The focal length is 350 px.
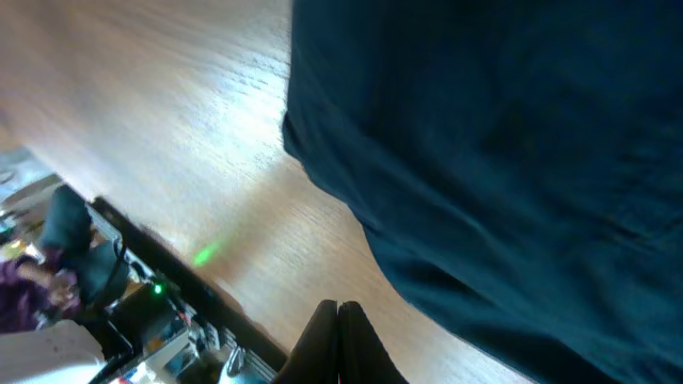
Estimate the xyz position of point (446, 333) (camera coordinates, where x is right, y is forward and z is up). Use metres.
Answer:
(0.067, 0.212, -0.088)

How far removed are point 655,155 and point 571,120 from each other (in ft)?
0.085

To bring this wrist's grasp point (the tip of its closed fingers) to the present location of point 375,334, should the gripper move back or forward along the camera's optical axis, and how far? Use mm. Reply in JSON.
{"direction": "back", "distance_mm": 23}

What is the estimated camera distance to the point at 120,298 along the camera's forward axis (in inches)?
17.39

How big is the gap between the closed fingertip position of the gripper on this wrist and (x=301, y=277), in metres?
0.195

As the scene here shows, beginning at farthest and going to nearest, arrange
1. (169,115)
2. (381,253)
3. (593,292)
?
(169,115), (381,253), (593,292)

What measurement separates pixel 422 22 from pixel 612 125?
0.073 meters

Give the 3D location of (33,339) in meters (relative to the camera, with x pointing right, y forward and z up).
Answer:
(-0.260, 0.293, -0.127)

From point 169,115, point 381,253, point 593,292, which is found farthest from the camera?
point 169,115

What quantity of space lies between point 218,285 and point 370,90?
1.137 ft

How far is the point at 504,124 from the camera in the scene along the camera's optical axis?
5.16 inches

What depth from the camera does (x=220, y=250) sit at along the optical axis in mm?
356

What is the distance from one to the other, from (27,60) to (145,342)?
0.367m

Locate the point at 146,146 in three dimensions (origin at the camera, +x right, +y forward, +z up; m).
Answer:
(-0.185, 0.333, 0.043)

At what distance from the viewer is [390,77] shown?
0.479 ft

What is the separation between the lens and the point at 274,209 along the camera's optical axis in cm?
25.6

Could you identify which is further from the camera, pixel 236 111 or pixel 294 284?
pixel 294 284

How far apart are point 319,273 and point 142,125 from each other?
0.694 feet

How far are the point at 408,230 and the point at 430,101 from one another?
63mm

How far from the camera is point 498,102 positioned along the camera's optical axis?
0.128 m

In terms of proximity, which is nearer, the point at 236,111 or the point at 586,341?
the point at 586,341

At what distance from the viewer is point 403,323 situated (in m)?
0.233

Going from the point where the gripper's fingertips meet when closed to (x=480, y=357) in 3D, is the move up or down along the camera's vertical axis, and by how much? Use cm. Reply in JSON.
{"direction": "down", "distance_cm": 6.5}

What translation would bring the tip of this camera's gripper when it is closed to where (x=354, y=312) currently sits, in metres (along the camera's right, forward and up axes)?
(0.004, -0.013, 0.006)

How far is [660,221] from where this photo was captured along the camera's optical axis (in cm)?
11.5

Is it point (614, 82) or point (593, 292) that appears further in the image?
point (593, 292)

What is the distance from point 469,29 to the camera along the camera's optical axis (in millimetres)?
121
